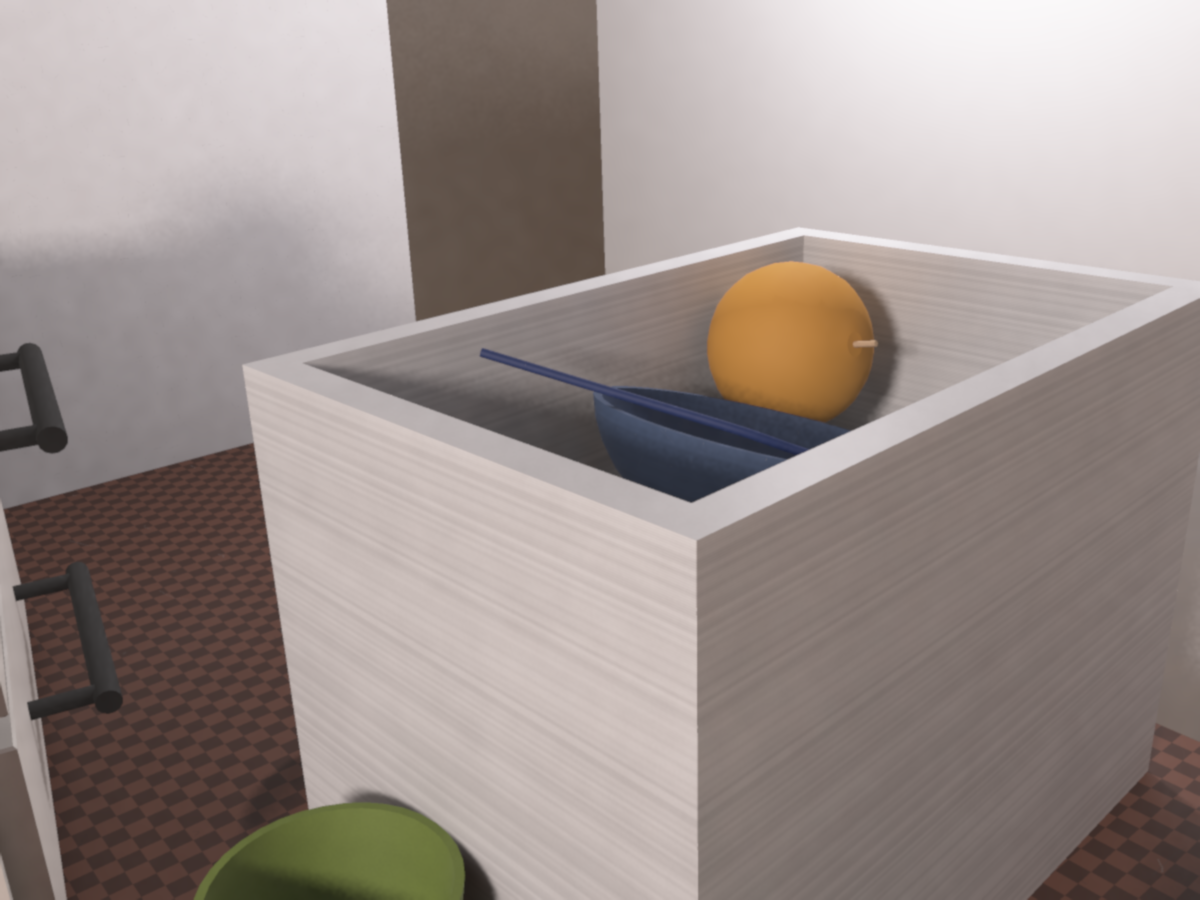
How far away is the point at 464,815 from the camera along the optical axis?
0.360 m

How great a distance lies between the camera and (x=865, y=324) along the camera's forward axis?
0.490m

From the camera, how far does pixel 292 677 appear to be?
1.400 ft

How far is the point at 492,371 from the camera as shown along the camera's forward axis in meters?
0.444

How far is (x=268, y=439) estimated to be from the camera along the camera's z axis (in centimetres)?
38.7

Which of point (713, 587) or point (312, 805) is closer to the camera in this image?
point (713, 587)

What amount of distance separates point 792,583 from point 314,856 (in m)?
0.201

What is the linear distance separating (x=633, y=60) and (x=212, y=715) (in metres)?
0.721

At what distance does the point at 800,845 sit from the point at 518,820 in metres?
0.081

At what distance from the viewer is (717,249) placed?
1.753 feet

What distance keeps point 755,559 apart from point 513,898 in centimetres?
15.2

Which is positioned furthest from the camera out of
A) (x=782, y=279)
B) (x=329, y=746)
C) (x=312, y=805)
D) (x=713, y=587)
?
(x=782, y=279)

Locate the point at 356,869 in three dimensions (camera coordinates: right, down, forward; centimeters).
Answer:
(-8.1, 13.9, 38.7)

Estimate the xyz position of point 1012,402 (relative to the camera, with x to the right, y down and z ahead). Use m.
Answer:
(0.120, -0.014, 0.339)

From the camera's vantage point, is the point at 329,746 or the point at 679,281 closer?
the point at 329,746

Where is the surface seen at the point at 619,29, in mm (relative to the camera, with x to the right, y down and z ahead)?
(18, -385, 1071)

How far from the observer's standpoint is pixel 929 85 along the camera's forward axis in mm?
839

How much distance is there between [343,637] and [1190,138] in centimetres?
60.3

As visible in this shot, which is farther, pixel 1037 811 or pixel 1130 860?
pixel 1130 860

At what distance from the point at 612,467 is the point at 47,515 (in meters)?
0.515

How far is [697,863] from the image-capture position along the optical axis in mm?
281

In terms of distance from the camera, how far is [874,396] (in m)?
0.555

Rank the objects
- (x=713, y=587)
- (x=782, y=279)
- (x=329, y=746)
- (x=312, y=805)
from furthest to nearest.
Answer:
(x=782, y=279), (x=312, y=805), (x=329, y=746), (x=713, y=587)
